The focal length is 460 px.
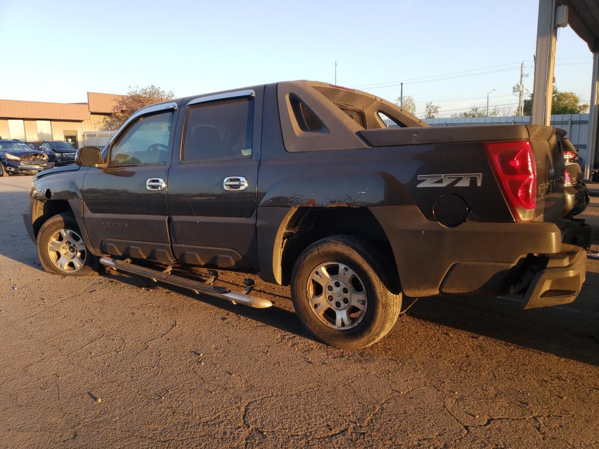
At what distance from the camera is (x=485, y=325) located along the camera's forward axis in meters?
3.94

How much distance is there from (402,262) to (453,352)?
877 millimetres

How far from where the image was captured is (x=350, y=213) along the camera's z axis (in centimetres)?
371

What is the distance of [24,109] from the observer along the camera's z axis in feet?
144

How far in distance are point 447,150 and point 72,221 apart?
4.51 meters

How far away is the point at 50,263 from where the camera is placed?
5709mm

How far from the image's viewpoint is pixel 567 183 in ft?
16.6

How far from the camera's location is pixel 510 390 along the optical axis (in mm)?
2875

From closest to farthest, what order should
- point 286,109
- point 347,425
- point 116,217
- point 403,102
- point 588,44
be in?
point 347,425, point 286,109, point 116,217, point 588,44, point 403,102

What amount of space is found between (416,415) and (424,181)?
1.42 meters

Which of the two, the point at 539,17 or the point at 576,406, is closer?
the point at 576,406

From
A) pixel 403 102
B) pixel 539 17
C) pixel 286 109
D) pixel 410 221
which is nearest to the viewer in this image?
pixel 410 221

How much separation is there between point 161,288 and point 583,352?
4.06 metres

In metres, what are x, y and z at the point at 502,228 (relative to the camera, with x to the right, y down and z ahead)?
(1.24, 0.02, 2.81)

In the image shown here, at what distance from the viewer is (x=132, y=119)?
4912mm

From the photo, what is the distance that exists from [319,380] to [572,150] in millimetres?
5014

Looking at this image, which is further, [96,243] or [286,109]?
[96,243]

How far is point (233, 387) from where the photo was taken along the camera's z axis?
9.91 ft

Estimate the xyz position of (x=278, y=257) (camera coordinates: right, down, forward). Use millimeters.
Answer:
(-168, 268, 3756)

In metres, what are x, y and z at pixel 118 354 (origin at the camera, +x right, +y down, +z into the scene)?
(-1.39, 1.00, 3.55)

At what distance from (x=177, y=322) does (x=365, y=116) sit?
8.79 ft

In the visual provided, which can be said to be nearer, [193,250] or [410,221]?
[410,221]

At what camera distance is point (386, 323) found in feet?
10.8
